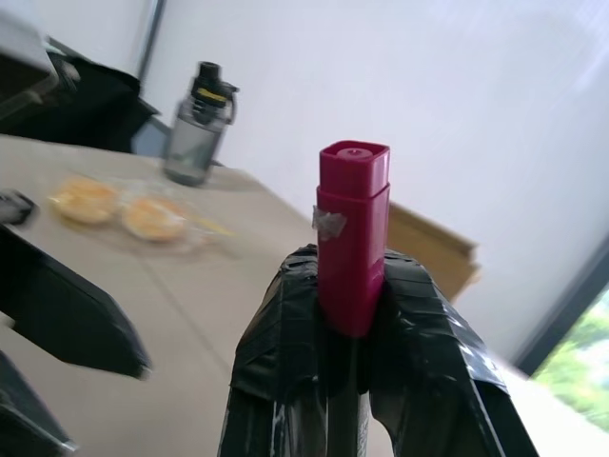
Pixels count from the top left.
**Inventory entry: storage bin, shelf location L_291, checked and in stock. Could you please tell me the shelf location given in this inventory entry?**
The shelf location given is L_291.

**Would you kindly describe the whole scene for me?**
A gripper with fingers wrapped in shiny black material is holding an upright magenta object in front of a light-coloured table. Behind it are a clear bottle with a dark lid, two round yellowish items that seem to be in clear packaging, and a brown cardboard-like object. The wall is pale, and some greenery shows at the right edge.

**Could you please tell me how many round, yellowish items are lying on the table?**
There are two round, yellowish items on the table.

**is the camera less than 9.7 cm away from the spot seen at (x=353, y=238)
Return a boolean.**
true

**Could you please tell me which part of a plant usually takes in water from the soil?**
A plant usually takes in water from the soil through its roots.

